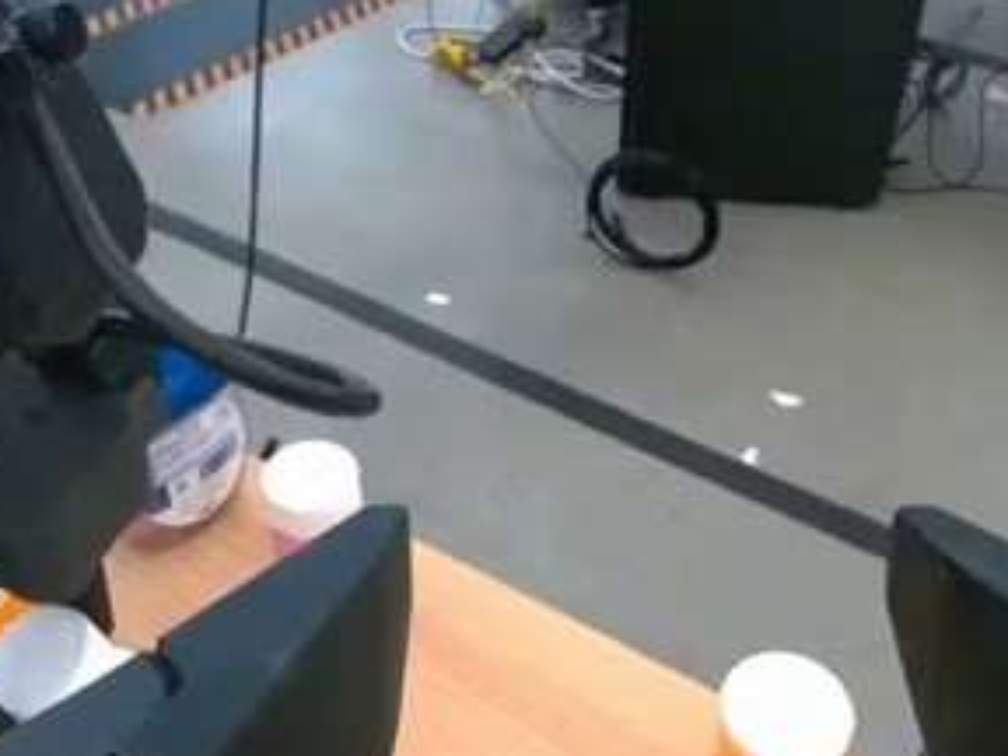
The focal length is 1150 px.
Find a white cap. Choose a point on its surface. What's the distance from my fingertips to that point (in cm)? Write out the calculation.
Where the fingertips would meet: at (665, 547), depth ~ 10.9 cm
White cap: at (785, 701), depth ~ 39.7 cm
Ahead = object depth - fingertip depth = 39.7 - 10.9 = 28.8 cm
Right of the fingertips ~ 7.0 cm
Down from the fingertips ~ 10.3 cm
Straight-line distance = sqrt(ahead**2 + right**2 + down**2) = sqrt(28.8**2 + 7.0**2 + 10.3**2) = 31.4 cm
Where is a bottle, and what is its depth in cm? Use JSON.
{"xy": [201, 439], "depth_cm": 50.3}
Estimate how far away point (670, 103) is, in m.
2.418
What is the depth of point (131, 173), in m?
0.269
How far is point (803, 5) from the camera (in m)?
2.257
